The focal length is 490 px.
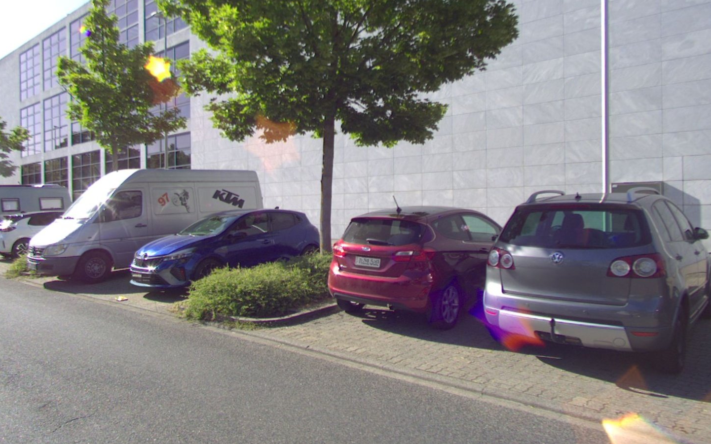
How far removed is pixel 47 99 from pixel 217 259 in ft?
122

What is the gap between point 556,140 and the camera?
1442cm

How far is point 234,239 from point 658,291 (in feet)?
21.8

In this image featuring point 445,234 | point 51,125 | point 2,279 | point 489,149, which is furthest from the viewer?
point 51,125

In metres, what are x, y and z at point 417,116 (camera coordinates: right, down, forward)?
(1.03, -1.72, 8.28)

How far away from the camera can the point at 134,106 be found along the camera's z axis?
12958 millimetres

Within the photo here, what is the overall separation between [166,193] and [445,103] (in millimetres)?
6533

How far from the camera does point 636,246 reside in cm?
431

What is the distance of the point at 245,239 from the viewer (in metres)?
9.03

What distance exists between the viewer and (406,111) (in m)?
8.40

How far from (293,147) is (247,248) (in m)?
12.4

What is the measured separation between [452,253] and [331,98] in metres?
2.98

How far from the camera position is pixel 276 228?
9.76 metres

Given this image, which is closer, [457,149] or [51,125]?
[457,149]

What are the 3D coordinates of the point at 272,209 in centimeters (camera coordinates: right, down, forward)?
(-169, -24, 990)

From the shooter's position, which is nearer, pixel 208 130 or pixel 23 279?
pixel 23 279

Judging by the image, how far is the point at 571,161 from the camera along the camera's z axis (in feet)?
46.7

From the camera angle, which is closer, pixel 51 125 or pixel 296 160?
pixel 296 160

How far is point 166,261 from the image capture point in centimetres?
798

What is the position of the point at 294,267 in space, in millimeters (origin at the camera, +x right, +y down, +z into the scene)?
(-999, 719, 7975)

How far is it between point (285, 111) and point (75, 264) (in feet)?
17.9

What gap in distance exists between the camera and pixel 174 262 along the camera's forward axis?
8.02m

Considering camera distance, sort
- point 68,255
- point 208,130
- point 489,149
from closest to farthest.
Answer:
1. point 68,255
2. point 489,149
3. point 208,130
